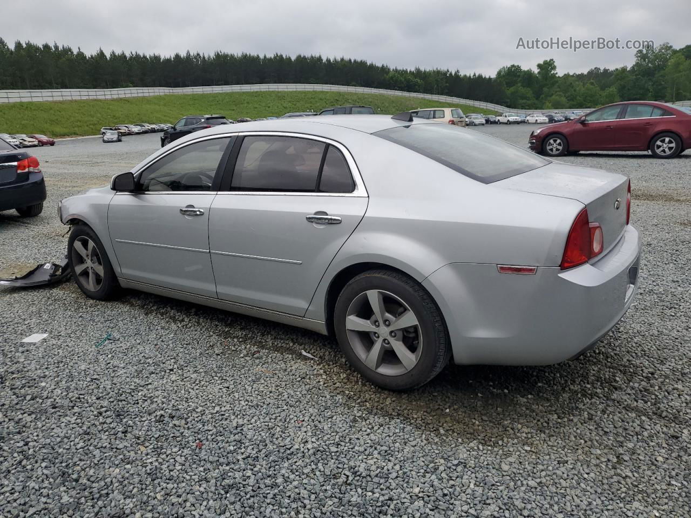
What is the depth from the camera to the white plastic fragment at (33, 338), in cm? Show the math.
Opposite edges: (22, 342), (47, 334)
True size across the view ≈ 20.3 cm
Apparent size = √((47 − 22)² + (342 − 334)²) = 26 px
Focal length ≈ 520 px
Distance from the camera = focal length × true size ÷ apparent size = 520 × 20.3 ÷ 26 = 406.0 cm
